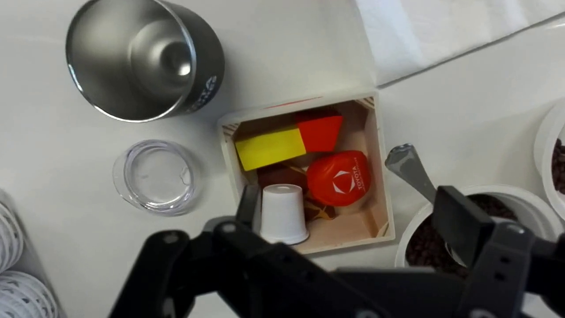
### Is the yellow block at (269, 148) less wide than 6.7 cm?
yes

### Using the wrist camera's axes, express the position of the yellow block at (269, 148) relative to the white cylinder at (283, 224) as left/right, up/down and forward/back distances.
1 cm to the left, then 7 cm up, then 1 cm back

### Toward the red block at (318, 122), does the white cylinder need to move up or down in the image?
up

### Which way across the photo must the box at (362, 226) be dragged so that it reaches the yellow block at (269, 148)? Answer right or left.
left

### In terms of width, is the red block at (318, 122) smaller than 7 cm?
yes

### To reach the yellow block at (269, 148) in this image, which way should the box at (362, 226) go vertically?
up

